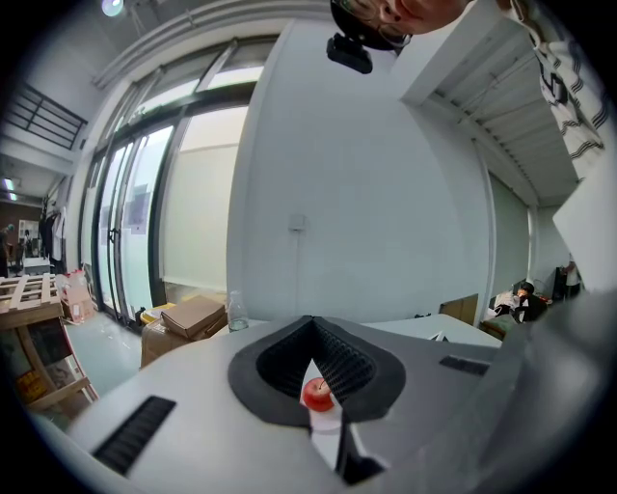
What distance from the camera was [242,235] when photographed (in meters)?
0.703

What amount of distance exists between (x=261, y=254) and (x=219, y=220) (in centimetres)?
57.7

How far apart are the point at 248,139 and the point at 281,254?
2.286 feet

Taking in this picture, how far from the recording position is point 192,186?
98.7cm

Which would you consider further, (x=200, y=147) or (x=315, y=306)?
(x=200, y=147)

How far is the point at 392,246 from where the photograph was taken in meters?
0.761

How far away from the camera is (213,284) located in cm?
100.0

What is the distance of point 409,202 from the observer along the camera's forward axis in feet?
2.521

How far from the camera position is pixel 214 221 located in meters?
0.995

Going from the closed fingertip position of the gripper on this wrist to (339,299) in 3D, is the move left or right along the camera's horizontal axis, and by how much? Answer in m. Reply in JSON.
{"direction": "right", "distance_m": 0.149}

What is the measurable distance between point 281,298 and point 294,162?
0.731 meters

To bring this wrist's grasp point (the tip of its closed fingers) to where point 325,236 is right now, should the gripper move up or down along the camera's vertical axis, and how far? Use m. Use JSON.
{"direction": "up", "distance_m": 0.097}

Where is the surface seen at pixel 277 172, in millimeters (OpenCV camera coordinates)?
(-178, -393, 723)

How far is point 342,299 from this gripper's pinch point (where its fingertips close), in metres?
0.692

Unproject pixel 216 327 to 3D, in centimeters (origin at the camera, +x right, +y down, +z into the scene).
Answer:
(-42.8, 37.5, 54.6)

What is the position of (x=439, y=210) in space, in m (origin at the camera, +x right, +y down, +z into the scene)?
(0.874, -0.235, 0.785)

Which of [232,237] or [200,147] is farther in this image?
[200,147]

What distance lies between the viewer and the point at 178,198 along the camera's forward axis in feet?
3.222

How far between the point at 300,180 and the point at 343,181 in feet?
0.769

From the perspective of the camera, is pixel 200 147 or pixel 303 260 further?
pixel 200 147

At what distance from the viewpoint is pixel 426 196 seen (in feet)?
2.551

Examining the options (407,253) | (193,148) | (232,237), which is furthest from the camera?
(193,148)

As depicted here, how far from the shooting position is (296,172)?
2.393 feet

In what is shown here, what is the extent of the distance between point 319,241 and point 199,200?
104.6 cm

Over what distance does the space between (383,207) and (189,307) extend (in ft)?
3.682

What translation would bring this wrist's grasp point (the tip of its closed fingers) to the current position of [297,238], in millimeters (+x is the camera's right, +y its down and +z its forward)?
(-73, -87, 619)

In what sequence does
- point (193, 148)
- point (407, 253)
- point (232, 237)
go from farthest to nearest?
point (193, 148), point (407, 253), point (232, 237)
